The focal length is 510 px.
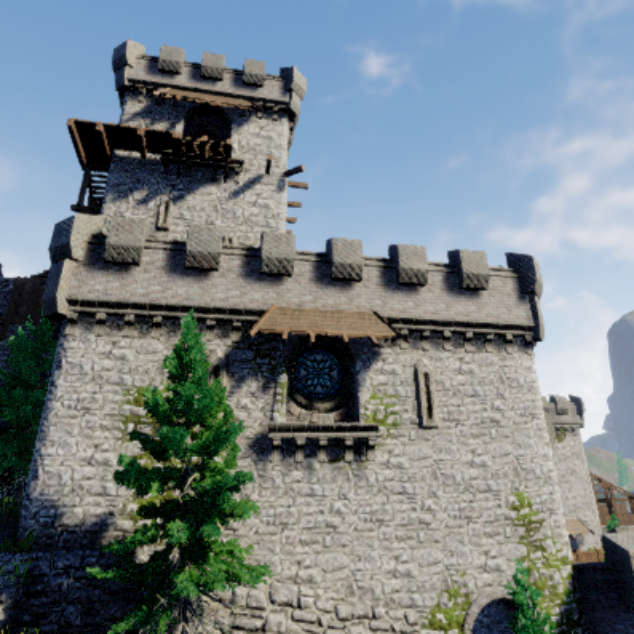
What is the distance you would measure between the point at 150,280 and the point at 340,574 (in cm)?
1265

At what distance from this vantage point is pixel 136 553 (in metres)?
17.6

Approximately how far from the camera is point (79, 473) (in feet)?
59.4

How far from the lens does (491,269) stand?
23.7 meters

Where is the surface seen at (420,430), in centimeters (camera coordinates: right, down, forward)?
(417, 440, 2092)

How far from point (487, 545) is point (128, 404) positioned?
46.6ft

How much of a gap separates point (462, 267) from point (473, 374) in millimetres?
4714

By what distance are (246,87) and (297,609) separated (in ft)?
90.1

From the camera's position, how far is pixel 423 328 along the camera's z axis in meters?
22.0

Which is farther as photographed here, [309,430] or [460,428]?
[460,428]

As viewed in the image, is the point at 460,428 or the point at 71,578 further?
the point at 460,428

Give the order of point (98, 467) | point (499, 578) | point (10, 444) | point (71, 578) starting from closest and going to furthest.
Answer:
point (71, 578) → point (98, 467) → point (499, 578) → point (10, 444)

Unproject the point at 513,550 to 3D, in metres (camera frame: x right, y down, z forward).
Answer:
(7.42, 8.62, 20.16)

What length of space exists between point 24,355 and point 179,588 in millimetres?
17624

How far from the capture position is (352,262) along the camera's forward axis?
2170cm

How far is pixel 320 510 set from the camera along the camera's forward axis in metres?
19.3

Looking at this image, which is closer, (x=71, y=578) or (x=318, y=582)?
(x=71, y=578)

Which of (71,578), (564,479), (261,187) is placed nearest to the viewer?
(71,578)

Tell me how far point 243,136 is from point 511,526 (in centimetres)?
2447

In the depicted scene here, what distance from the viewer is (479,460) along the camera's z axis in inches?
827

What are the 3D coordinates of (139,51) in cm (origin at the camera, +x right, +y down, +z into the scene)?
(-1095, -1643, 3024)

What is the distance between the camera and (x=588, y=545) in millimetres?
54365

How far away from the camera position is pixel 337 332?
20.3 metres
